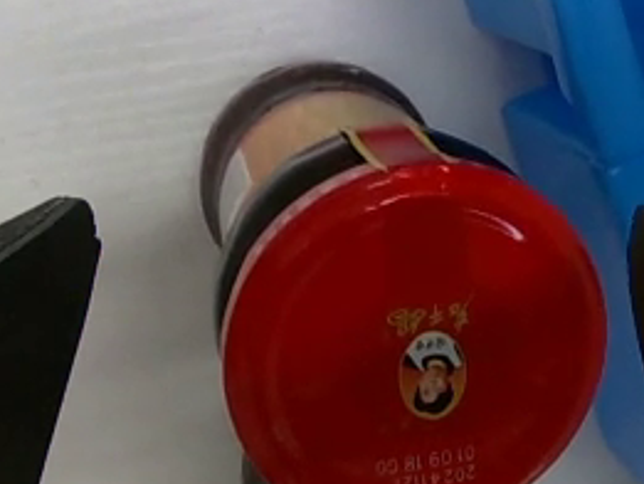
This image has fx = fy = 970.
Quick sanity check: the spot at pixel (344, 393) more than 0.09m out from the camera?
Answer: yes
Quick sanity check: the spot at pixel (223, 463) more than 0.2m out from the camera?
Answer: yes
Quick sanity check: the spot at pixel (122, 240) more than 0.5m out from the camera?
Answer: no
